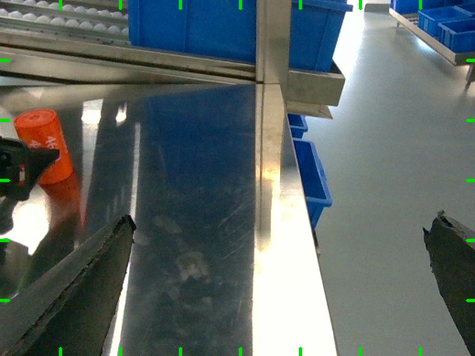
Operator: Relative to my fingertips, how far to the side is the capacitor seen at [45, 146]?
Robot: 24.7 centimetres left.
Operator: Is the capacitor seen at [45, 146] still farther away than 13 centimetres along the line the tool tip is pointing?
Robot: Yes.
